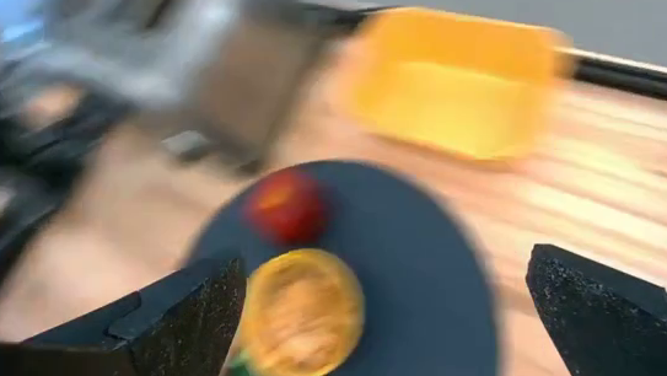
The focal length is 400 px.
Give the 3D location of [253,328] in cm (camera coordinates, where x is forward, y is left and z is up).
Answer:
(40.3, 7.9, -14.0)

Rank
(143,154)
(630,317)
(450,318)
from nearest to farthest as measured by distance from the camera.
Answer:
(630,317), (450,318), (143,154)

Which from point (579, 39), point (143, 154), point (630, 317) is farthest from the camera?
point (579, 39)

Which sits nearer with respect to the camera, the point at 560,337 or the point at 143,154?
the point at 560,337

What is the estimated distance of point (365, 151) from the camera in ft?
1.600

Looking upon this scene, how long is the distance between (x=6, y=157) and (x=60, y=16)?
0.749 feet

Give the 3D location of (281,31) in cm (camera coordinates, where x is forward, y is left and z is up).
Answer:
(47.0, 6.0, 18.3)

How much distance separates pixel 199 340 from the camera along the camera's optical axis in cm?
8.0

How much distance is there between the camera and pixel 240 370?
0.437 meters

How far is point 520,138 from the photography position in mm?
428

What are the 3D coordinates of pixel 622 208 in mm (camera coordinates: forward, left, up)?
(381, -289, -20)

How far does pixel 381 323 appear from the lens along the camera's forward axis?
1.346 ft

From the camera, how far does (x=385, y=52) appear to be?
0.475 m

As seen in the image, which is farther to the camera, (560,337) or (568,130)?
(568,130)

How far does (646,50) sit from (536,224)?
50.23 inches

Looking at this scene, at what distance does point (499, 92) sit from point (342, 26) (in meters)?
0.237

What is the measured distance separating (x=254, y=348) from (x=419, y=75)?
14.34 inches

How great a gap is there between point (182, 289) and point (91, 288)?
55.8cm

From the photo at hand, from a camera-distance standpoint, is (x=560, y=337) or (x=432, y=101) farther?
(x=432, y=101)

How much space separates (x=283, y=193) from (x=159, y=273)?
0.226m

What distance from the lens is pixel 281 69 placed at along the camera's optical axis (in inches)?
19.29

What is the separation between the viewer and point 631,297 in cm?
7.1

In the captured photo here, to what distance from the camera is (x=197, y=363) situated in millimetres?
80
